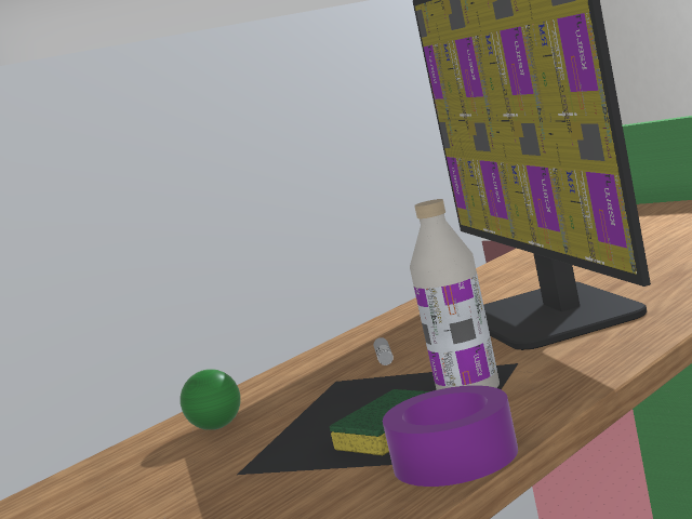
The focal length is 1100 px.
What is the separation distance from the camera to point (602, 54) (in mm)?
1040

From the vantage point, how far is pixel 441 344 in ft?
3.68

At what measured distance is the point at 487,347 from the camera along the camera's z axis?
1.13m

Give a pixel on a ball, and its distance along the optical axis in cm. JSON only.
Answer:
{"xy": [210, 399], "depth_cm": 118.1}

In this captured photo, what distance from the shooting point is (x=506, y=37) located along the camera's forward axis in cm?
125.1

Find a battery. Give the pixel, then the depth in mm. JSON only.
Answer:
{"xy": [383, 351], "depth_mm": 1308}

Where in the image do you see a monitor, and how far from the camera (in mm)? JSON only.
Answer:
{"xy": [537, 155], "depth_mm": 1251}

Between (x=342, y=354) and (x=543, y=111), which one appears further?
(x=342, y=354)

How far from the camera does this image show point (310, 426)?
1151mm

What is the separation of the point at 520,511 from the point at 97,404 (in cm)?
106.9

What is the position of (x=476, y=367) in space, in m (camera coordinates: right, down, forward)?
(0.133, 0.110, 1.121)

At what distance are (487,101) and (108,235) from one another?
594 millimetres

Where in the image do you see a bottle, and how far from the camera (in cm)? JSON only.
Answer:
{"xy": [450, 304], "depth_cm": 110.7}

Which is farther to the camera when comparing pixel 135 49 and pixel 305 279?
pixel 305 279

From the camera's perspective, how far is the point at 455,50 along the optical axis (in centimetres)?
142.6

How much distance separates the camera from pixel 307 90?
1.90 meters

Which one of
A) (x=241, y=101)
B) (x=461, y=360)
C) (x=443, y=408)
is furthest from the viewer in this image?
(x=241, y=101)

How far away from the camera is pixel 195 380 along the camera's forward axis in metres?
1.20

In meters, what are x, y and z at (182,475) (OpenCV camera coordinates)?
(-0.163, 0.215, 1.094)

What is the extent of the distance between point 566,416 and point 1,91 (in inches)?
35.44

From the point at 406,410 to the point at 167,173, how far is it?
0.81 m
